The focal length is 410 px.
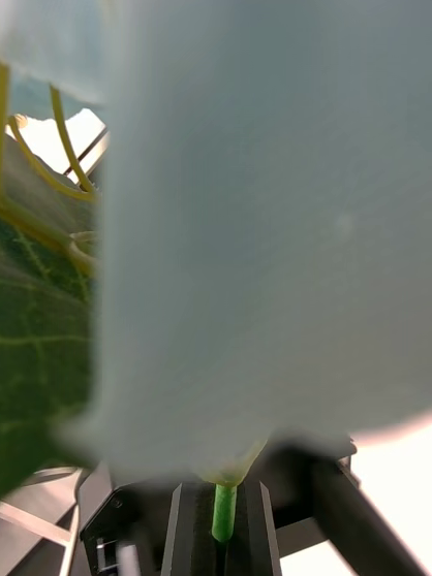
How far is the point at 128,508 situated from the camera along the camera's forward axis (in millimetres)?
207

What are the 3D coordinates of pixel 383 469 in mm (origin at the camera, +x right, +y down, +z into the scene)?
(206, 223, 494)

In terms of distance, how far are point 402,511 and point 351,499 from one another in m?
0.363

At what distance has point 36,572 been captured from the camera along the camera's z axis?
2.880 metres

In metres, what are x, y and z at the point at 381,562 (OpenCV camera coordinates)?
(0.060, 0.099, 0.144)

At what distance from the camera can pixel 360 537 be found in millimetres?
151

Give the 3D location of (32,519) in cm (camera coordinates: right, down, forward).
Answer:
(-126.0, 159.6, 273.5)

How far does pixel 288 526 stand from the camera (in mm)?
180

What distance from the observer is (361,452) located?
1.747 ft

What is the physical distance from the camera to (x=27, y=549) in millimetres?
3108

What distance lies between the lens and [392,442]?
50.7 cm

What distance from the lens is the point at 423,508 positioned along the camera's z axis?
16.92 inches

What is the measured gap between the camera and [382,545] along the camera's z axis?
145 millimetres
